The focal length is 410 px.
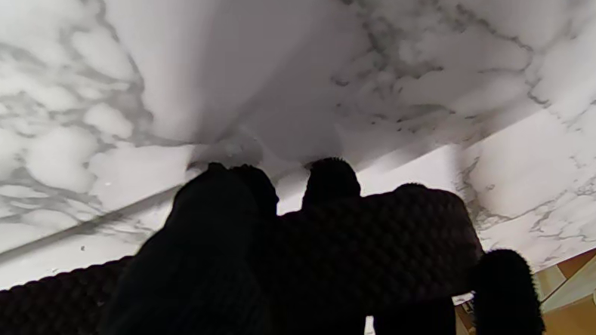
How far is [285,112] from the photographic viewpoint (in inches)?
4.38

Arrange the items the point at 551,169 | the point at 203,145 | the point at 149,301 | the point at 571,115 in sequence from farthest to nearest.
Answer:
1. the point at 551,169
2. the point at 571,115
3. the point at 203,145
4. the point at 149,301

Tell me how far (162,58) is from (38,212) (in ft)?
0.198

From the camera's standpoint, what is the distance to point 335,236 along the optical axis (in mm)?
106

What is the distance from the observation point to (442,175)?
16.9 centimetres

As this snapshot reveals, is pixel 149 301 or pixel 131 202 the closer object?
pixel 149 301

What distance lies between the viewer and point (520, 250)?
32.9 cm

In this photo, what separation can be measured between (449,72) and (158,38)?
7.7 centimetres

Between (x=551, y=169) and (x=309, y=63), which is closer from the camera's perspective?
(x=309, y=63)

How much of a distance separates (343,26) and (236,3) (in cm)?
2.5

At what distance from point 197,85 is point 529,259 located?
38.1 cm

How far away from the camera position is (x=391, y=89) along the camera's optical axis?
0.380 ft

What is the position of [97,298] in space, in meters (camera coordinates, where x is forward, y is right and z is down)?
(0.109, -0.053, 0.035)

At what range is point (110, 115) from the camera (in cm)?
9.6

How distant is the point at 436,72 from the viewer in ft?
0.380

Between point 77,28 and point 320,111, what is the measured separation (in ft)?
0.193

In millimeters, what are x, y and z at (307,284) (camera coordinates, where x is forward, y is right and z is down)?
(104, 2, 30)

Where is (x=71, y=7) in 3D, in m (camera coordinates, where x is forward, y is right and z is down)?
(0.075, -0.038, -0.027)

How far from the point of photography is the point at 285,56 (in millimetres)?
96

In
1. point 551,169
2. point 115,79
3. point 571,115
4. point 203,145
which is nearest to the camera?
point 115,79

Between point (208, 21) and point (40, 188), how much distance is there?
63 mm

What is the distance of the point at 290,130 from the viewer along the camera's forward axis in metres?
0.118
